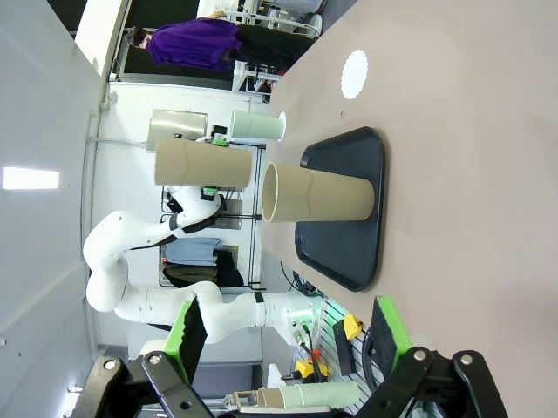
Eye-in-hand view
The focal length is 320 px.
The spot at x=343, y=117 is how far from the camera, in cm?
57.8 centimeters.
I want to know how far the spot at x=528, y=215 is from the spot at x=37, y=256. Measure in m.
3.315 meters.
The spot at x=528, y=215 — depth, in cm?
22.2 centimeters.
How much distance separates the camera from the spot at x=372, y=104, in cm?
47.8 centimeters.
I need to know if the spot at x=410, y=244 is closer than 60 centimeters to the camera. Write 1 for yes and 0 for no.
1
